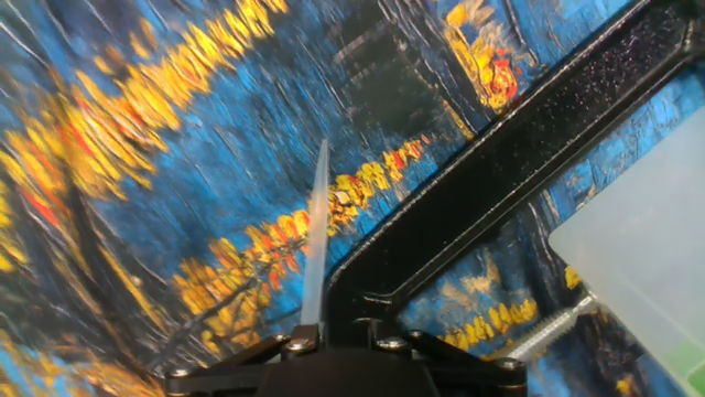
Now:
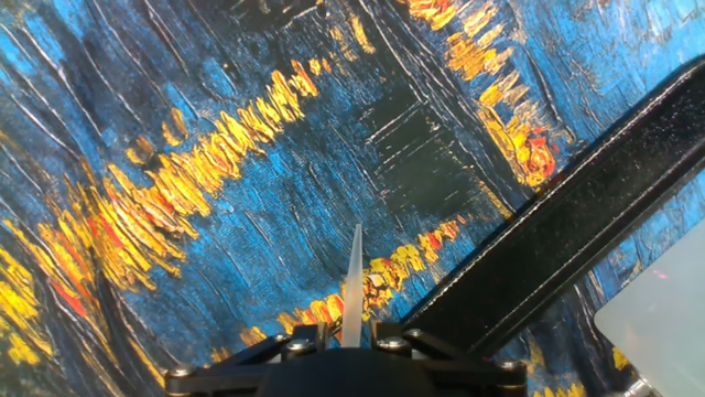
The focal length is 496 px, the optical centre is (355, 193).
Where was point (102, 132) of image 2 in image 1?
[71, 40]
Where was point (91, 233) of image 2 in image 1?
[61, 141]
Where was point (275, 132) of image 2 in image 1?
[245, 47]
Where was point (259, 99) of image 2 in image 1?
[228, 13]
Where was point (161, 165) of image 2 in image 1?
[130, 76]
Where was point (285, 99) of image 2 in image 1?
[255, 14]
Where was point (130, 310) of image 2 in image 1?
[100, 218]
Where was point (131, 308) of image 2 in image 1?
[101, 216]
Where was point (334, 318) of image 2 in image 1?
[300, 232]
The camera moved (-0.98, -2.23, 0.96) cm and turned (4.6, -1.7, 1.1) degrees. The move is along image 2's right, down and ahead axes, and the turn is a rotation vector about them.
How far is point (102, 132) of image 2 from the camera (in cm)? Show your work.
Same point in image 1: (71, 40)
Lens distortion: small
Without the rotation = (71, 40) rotated by (-4.6, 1.7, -1.1) degrees = (93, 90)
Disparity in y = 90 - 132 = -42 px
Pixels from centre = 90 - 193 = -103 px
Depth = (focal length * move down - pixels from centre * move ahead) / disparity = (496 * (-2.23) - (-103) * 0.96) / (-42) = (-1106.08 - (-98.88)) / (-42) = -1007.2 / (-42) = 24.0 cm
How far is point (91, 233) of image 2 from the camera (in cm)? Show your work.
Same point in image 1: (61, 141)
Lens distortion: small
Without the rotation = (61, 141) rotated by (-4.6, 1.7, -1.1) degrees = (81, 187)
Disparity in y = 187 - 233 = -46 px
Pixels from centre = 187 - 193 = -6 px
Depth = (focal length * move down - pixels from centre * move ahead) / disparity = (496 * (-2.23) - (-6) * 0.96) / (-46) = (-1106.08 - (-5.76)) / (-46) = -1100.32 / (-46) = 23.9 cm
